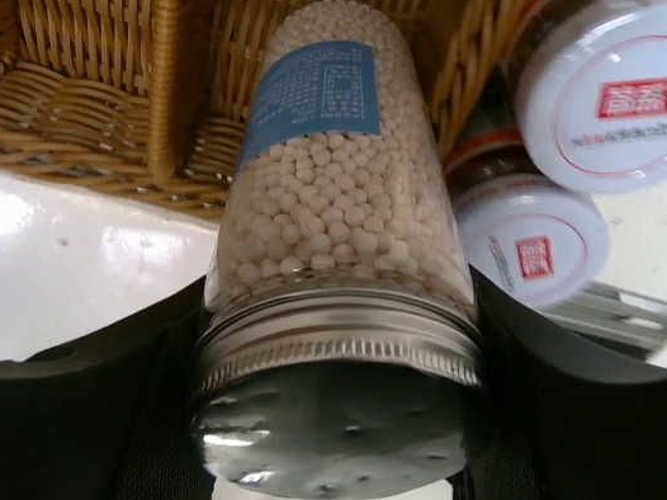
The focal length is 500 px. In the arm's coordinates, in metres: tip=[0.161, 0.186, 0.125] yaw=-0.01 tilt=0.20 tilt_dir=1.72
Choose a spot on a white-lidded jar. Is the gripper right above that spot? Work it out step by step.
White-lidded jar: pixel (632, 71)
Spot straight below the gripper: (367, 96)
Gap right in the picture ≈ 0.074 m
Gap up in the picture ≈ 0.054 m
Picture right, in the arm's axes = (cos(yaw), sin(yaw)) = (cos(-0.01), sin(-0.01)) = (1.000, -0.010)
Picture up, in the arm's axes = (-sin(yaw), cos(yaw)) = (0.010, 1.000)
Move = gap right × picture right + gap up × picture up = 0.074 × (1.000, -0.010) + 0.054 × (0.010, 1.000) = (0.075, 0.053) m
Goal = tip + move = (0.161, 0.186) + (0.075, 0.053) = (0.236, 0.239) m
Distance to move = √(0.075² + 0.053²) = 0.092 m
Lined up (within 0.02 m)? 0.092 ≥ 0.02, so no
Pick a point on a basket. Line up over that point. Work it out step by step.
Basket: pixel (122, 17)
Spot straight below the gripper: (367, 96)
Gap right in the picture ≈ -0.104 m
Gap up in the picture ≈ 0.038 m
Picture right, in the arm's axes = (cos(yaw), sin(yaw)) = (cos(-0.01), sin(-0.01)) = (1.000, -0.010)
Picture up, in the arm's axes = (-sin(yaw), cos(yaw)) = (0.010, 1.000)
Move = gap right × picture right + gap up × picture up = -0.104 × (1.000, -0.010) + 0.038 × (0.010, 1.000) = (-0.104, 0.039) m
Goal = tip + move = (0.161, 0.186) + (-0.104, 0.039) = (0.057, 0.225) m
Distance to move = √((-0.104)² + 0.039²) = 0.111 m
Lined up already (within 0.02 m)? 0.111 ≥ 0.02, so no
